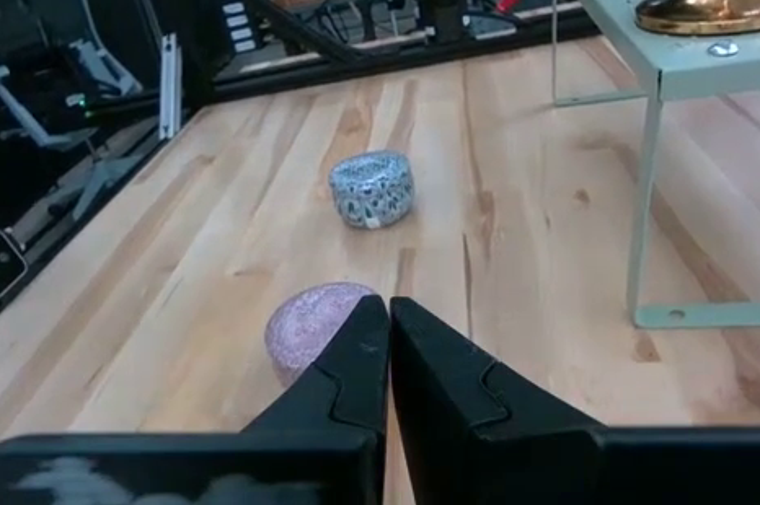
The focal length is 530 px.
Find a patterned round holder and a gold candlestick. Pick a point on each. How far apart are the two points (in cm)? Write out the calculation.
Patterned round holder: pixel (372, 181), depth ≈ 37.2 cm
Gold candlestick: pixel (734, 2), depth ≈ 20.1 cm
Offset across the image ≈ 14.1 cm
Depth offset = 37.2 − 20.1 = 17.1 cm
Straight-line distance = √(offset across the image² + depth offset²) = √(14.1² + 17.1²) = 22.2 cm
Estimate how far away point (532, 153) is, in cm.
43.5
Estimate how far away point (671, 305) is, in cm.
27.0
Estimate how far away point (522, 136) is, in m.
0.464
